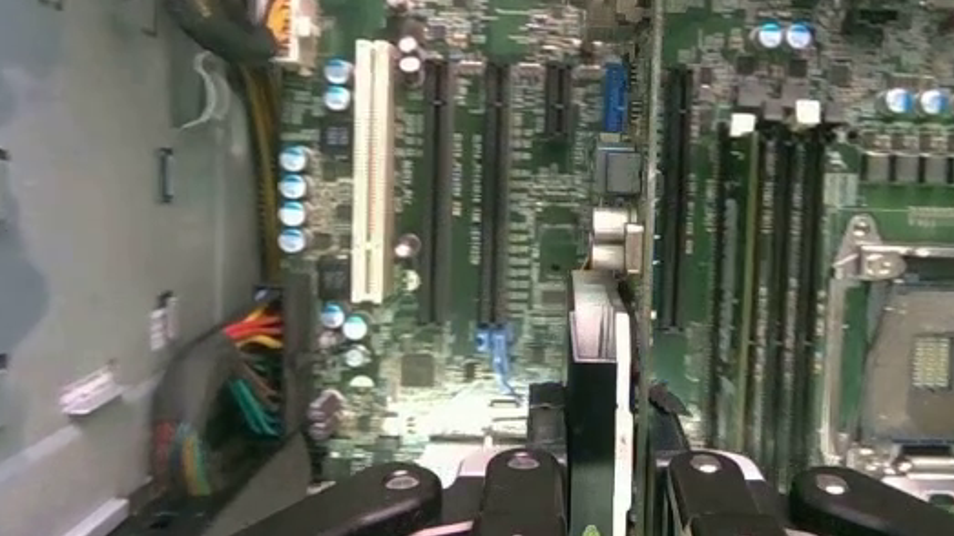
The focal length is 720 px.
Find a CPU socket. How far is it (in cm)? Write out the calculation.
Location: (933, 358)
Endpoints: (927, 449), (934, 245)
Size in the image = sqrt((934 - 927)^2 + (449 - 245)^2) = 204 px
Real size ≈ 7.4 cm
Depth = focal length * real size / size in the image = 720 * 7.4 / 204 = 26.1 cm
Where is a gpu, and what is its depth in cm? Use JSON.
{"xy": [601, 418], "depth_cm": 13.2}
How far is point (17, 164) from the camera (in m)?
0.14
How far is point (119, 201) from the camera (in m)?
0.17
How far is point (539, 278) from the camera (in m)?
0.25
